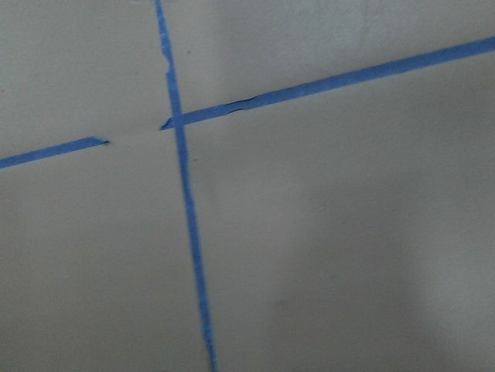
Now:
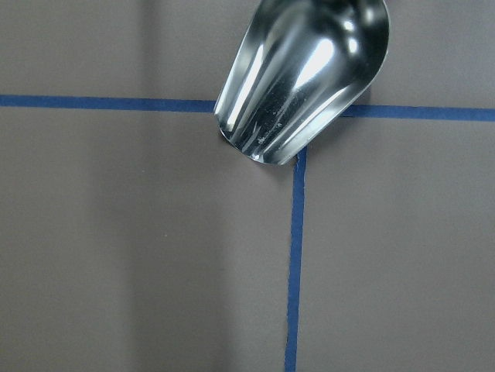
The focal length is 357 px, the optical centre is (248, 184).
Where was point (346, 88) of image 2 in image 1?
out of view
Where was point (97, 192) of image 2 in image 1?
[471, 155]
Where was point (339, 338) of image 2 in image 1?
out of view
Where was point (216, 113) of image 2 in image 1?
out of view
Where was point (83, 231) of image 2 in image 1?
[461, 204]
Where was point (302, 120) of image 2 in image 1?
out of view
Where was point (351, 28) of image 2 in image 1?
out of view
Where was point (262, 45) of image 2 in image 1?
out of view
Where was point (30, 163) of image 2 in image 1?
[381, 140]
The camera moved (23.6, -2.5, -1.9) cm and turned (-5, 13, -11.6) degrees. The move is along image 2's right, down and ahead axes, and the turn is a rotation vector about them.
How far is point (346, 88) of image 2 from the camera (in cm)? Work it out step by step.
In image 1: out of view, so can't triangulate
Estimated depth ≈ 26.8 cm
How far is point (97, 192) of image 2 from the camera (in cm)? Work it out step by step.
In image 1: (471, 155)
Lens distortion: small
Without the rotation = (471, 155) rotated by (5, -13, 11.6) degrees = (376, 162)
Shift in x = 376 - 97 = 279 px
Pixels from centre = 376 - 248 = 128 px
Depth = (focal length · move right - pixels from centre · move ahead) / shift = (357 · 23.6 - 128 · (-1.9)) / 279 = (8425.2 - (-243.2)) / 279 = 8668.4 / 279 = 31.1 cm
